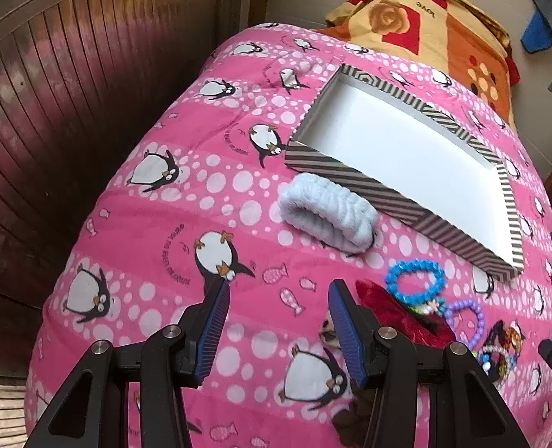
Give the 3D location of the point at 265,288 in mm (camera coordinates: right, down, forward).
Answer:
(-8, 49, 189)

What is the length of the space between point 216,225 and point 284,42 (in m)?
0.376

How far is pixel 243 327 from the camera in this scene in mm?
172

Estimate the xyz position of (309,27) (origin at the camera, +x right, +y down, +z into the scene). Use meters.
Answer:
(0.104, -0.617, 0.606)

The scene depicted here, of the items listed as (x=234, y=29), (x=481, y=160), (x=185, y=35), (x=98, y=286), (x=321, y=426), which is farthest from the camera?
(x=234, y=29)

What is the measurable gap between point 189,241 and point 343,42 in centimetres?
49.2

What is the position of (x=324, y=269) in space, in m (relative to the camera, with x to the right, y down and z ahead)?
(0.040, 0.037, 0.204)

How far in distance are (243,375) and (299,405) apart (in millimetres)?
48

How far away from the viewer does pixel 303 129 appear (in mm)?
257

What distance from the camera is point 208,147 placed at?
240 millimetres

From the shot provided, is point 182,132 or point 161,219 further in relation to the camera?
point 182,132

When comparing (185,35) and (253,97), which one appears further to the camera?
(185,35)

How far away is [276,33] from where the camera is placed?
38.3 cm

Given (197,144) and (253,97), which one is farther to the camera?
(253,97)

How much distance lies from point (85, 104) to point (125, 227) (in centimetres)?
21.6

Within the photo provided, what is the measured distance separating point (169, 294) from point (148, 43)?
1.339 ft

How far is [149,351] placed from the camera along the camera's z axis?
6.5 cm

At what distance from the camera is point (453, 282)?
21.4cm

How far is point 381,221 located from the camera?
0.766 feet

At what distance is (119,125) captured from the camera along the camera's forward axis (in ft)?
1.116

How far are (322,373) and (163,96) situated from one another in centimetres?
54.0

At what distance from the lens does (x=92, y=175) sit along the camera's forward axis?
31.4 cm

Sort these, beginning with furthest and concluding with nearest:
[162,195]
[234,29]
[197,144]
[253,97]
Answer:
[234,29], [253,97], [197,144], [162,195]
